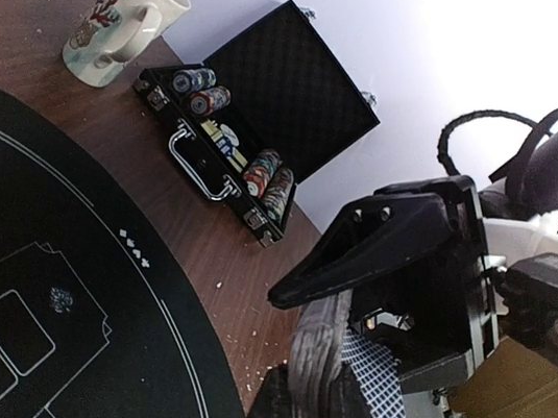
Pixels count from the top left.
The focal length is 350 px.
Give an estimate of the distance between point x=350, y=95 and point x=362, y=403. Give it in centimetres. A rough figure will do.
About 63 centimetres
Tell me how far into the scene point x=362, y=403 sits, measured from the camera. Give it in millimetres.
About 71 millimetres
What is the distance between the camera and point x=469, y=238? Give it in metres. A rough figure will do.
About 0.15 metres
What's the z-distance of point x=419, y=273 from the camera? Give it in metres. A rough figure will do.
About 0.17 metres
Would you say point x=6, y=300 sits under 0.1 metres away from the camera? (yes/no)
No
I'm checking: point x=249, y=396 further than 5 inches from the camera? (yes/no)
Yes
